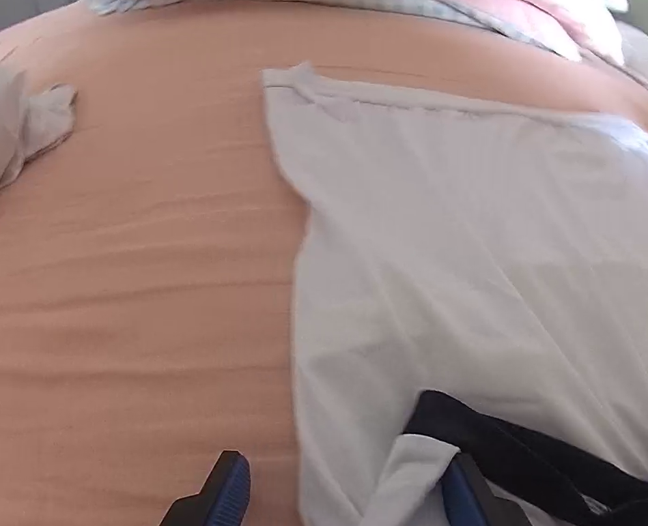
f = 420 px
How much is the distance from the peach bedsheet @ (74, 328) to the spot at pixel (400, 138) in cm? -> 21.1
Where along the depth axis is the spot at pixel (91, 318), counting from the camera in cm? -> 14.9
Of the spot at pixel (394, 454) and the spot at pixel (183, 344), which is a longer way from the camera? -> spot at pixel (183, 344)
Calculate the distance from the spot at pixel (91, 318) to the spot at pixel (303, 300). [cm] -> 8.6
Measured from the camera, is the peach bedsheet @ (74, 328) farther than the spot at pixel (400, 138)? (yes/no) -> no
